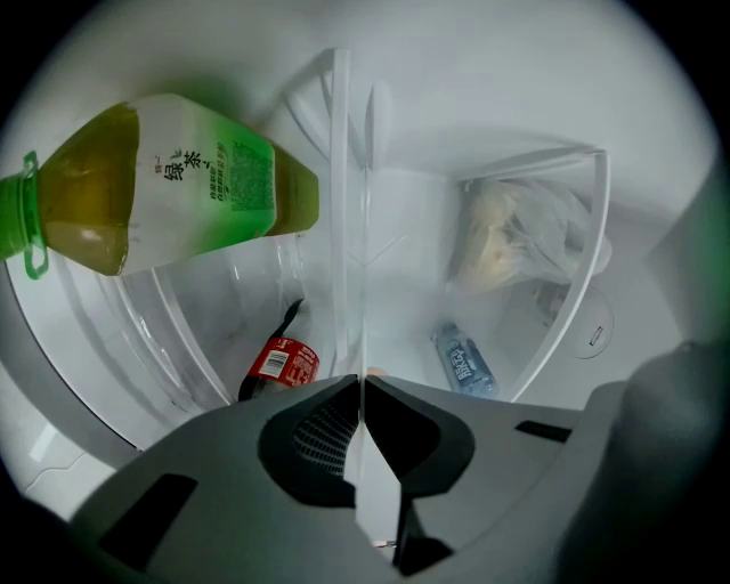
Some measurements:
<question>At which pixel can you see a cola bottle, and how far away, in m? It may not be in the frame, in which case answer "N/A".</question>
<answer>(280,363), 0.225 meters</answer>
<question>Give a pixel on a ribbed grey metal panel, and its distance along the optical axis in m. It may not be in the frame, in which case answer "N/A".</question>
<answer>N/A</answer>
<question>depth from camera for pixel (301,399)
(Unit: m) Reply in plain English.</question>
<answer>I'd say 0.073 meters.</answer>
<question>Where along the depth axis is pixel (371,366), counting from the camera (m)? Reply in plain English.</question>
<answer>That's 0.369 meters.</answer>
